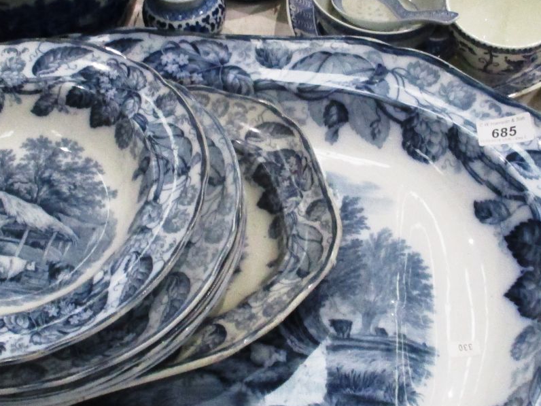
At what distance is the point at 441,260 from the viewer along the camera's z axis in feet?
2.52

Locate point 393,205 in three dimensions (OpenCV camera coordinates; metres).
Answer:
(0.11, 0.00, 0.80)

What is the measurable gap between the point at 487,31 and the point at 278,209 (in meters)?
0.41

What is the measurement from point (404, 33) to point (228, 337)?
422 mm

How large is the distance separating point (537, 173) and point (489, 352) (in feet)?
0.55

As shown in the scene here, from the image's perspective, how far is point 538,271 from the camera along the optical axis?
73 centimetres

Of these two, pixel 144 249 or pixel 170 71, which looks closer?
pixel 144 249

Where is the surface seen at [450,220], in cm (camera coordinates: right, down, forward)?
(16, 2, 79)

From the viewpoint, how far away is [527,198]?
0.75 m

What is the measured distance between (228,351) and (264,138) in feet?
0.65

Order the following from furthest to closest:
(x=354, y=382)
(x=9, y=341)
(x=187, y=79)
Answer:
(x=187, y=79), (x=354, y=382), (x=9, y=341)

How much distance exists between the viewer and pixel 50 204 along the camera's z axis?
28.6 inches

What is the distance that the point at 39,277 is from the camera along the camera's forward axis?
689mm

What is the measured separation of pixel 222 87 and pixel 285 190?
15 centimetres

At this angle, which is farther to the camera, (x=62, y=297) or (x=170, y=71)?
(x=170, y=71)

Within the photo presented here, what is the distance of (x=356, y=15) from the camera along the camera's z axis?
1009 mm

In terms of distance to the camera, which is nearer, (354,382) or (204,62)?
(354,382)

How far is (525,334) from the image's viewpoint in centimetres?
71

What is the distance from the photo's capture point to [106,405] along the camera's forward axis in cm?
69

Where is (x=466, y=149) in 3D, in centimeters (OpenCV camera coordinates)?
(18, -5, 79)

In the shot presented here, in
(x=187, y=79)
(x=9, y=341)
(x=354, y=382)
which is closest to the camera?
(x=9, y=341)

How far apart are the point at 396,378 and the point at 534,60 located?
0.42 m

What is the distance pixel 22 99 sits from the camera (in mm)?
746
